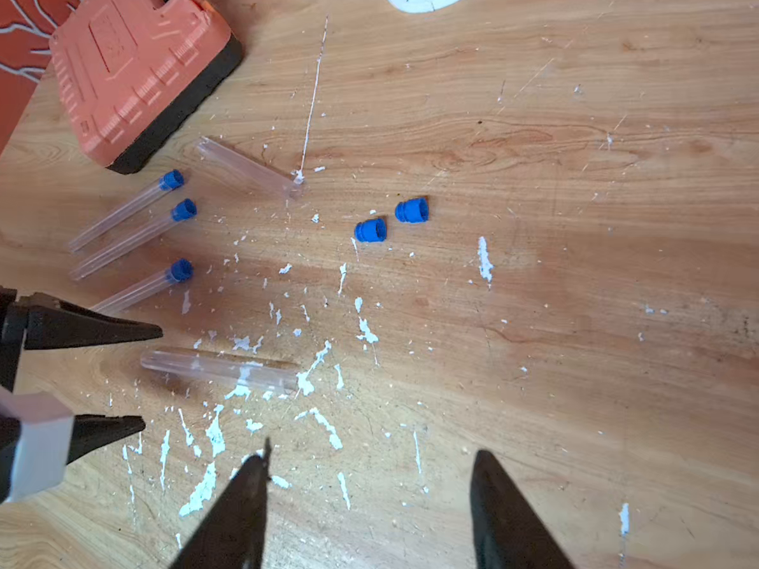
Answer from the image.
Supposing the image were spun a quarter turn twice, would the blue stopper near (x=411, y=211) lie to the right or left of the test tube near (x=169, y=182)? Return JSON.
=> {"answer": "left"}
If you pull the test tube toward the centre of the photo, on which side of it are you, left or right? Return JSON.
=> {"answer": "right"}
